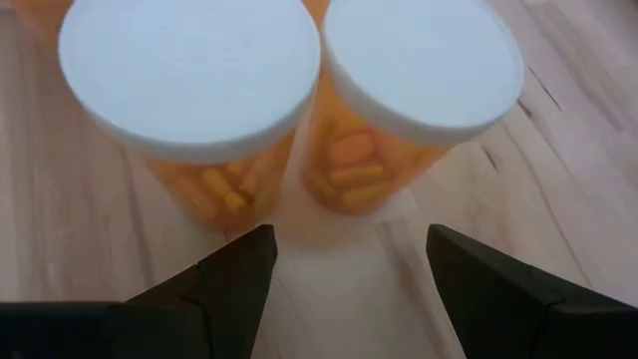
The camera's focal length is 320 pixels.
(1) After rotating the photo 90 degrees clockwise, is the white cap at pixel (191, 71) higher or lower than the orange pill bottle at pixel (424, 70)?
Solution: higher
(2) Is a small rightward camera yaw a good way to centre the white cap at pixel (191, 71)?
Solution: no
(3) Turning the photo upside down by flipping it top to bottom, on which side would the orange pill bottle at pixel (424, 70) appear, right or left?
Solution: right
